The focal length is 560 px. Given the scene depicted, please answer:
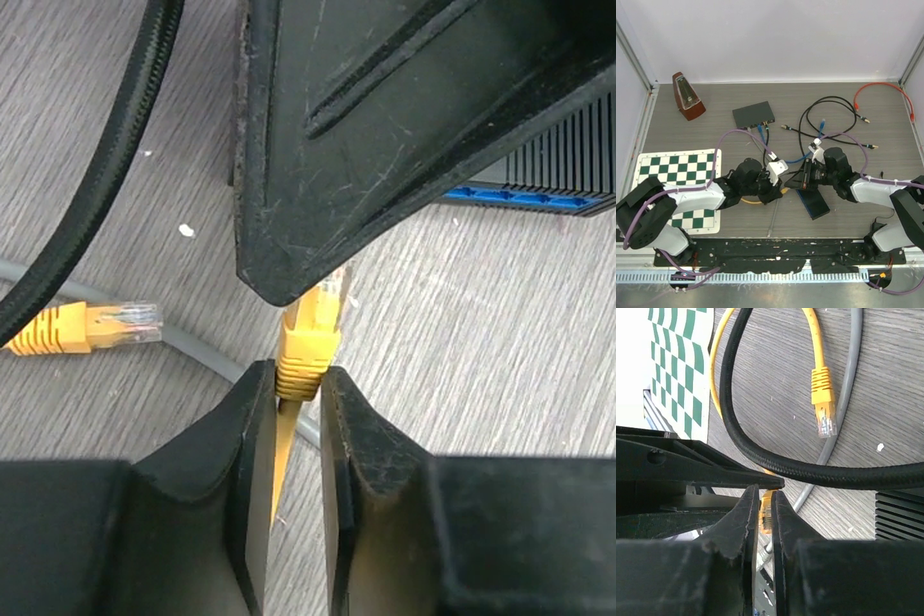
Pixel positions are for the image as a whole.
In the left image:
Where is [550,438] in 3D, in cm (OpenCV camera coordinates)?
(9.0, 4.8, 20.4)

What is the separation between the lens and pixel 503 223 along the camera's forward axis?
8.24 inches

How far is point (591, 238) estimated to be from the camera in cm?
21.6

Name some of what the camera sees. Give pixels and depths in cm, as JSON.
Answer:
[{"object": "held plug", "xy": [314, 336], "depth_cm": 13.0}, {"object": "table", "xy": [531, 334], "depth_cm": 20.7}, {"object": "loose plug", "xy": [88, 326], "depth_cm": 16.2}]

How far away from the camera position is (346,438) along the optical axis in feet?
0.303

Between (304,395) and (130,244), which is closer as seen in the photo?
(304,395)

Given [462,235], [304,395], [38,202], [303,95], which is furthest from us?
[462,235]

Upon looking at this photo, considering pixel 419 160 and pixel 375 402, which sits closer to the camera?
pixel 419 160

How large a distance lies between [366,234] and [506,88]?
1.39 inches

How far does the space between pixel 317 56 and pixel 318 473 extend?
0.136 metres

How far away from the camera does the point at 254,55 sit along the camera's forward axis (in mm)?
91

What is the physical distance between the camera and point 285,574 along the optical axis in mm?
182

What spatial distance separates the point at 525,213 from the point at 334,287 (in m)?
0.117

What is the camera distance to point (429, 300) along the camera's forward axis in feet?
0.658

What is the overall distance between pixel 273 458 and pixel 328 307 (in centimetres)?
4.4

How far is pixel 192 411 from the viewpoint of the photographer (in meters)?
0.181

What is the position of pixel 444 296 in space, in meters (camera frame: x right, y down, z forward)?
(0.050, -0.004, 0.202)

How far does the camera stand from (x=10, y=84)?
0.591ft
